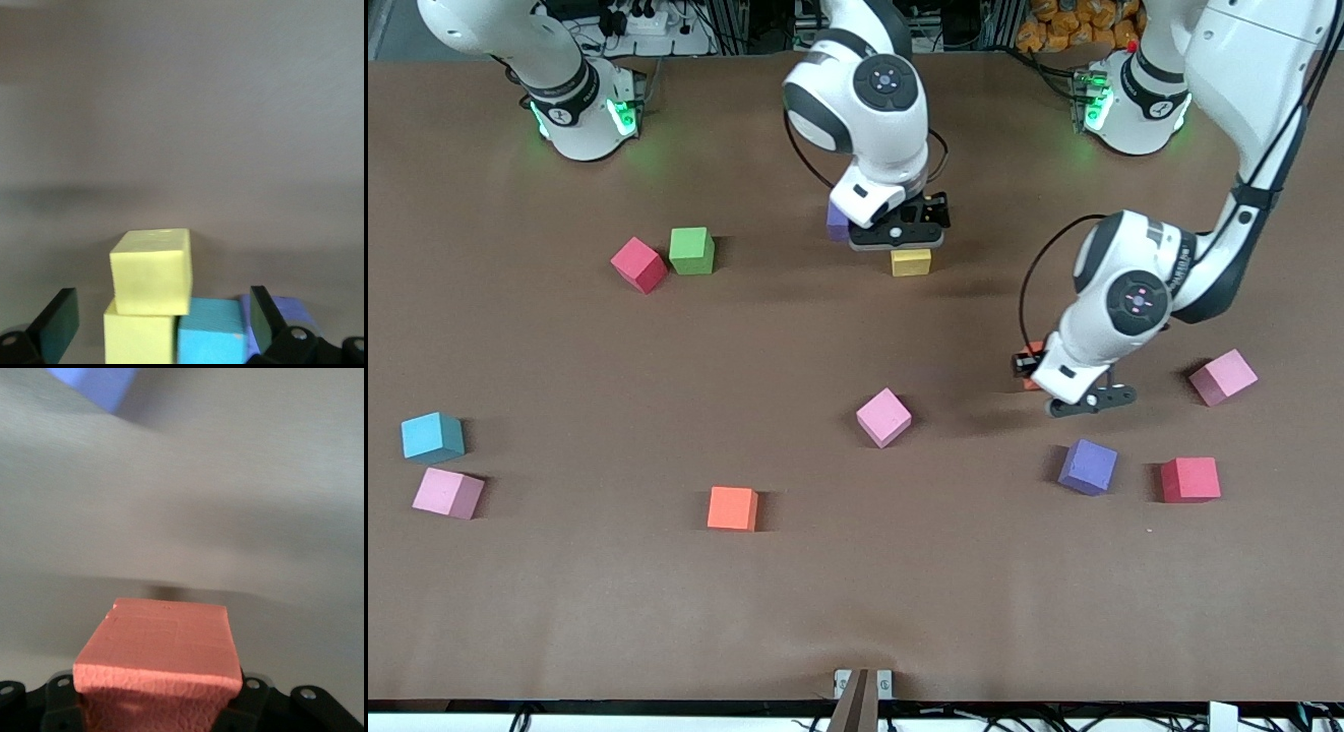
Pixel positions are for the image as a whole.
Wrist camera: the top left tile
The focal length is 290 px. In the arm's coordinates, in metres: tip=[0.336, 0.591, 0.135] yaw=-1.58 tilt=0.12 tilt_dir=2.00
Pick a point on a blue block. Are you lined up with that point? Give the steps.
Blue block: at (211, 330)
Where the gripper would land: (187, 218)
Offset right in the image: about 0.026 m
Offset up in the image: about -0.086 m
Image right, in the arm's axes = (cos(yaw), sin(yaw)) = (cos(-1.58), sin(-1.58)) = (-0.009, -1.000)
Image up, in the arm's axes = (-sin(yaw), cos(yaw)) = (1.000, -0.009)
Move = offset right * image right + offset up * image up = 0.026 * (-0.009, -1.000) + (-0.086) * (1.000, -0.009) = (-0.086, -0.025) m
Target = tip + move = (0.336, 0.591) + (-0.086, -0.025) = (0.250, 0.566) m
Length of the move = sqrt((-0.086)^2 + (-0.025)^2) = 0.090 m
Lined up (within 0.02 m)? 0.090 >= 0.02, so no
